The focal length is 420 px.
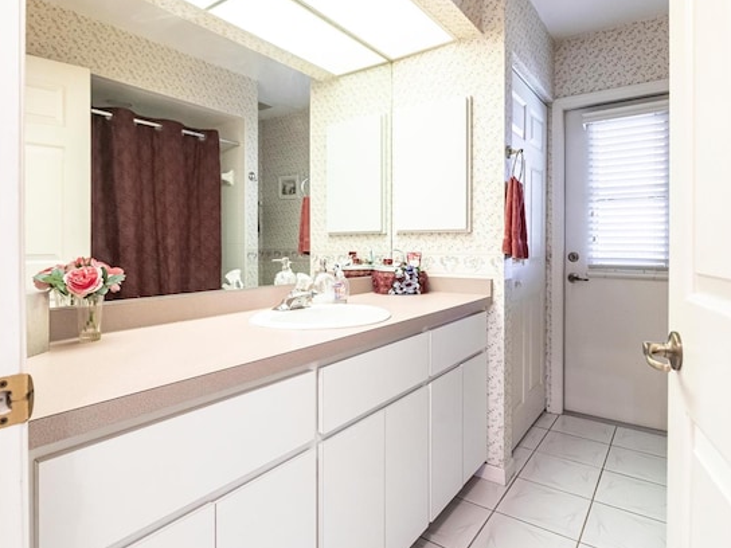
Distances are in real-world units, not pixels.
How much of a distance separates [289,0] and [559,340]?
255cm

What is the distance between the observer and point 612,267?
271cm

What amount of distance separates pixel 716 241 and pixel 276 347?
2.70ft

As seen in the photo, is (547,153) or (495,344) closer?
(495,344)

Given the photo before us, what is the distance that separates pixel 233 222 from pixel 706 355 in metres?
1.38

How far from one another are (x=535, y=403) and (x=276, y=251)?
2.00m

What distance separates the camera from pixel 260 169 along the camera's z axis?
1.65m

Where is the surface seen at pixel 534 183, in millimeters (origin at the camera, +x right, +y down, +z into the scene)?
(1022, -552, 2552)

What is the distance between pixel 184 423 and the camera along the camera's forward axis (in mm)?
742

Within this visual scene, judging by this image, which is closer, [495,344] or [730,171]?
[730,171]

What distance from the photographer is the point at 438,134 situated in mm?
2127

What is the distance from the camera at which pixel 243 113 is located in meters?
1.58

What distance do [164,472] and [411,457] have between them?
91cm

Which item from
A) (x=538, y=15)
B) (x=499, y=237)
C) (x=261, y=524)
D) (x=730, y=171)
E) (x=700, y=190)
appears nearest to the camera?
(x=730, y=171)

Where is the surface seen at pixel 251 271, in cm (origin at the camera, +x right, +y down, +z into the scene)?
(-44, -1, 161)

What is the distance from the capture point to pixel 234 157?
154 cm

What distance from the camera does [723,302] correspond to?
0.57 meters

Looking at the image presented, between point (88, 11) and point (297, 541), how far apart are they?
4.89 ft

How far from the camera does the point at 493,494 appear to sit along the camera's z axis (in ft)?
6.33

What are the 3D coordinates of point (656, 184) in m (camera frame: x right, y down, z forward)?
(1.74, -0.54, 2.53)

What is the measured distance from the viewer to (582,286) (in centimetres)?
281

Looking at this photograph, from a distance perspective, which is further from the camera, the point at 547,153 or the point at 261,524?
the point at 547,153

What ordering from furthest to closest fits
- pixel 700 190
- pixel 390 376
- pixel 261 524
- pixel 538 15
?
1. pixel 538 15
2. pixel 390 376
3. pixel 261 524
4. pixel 700 190
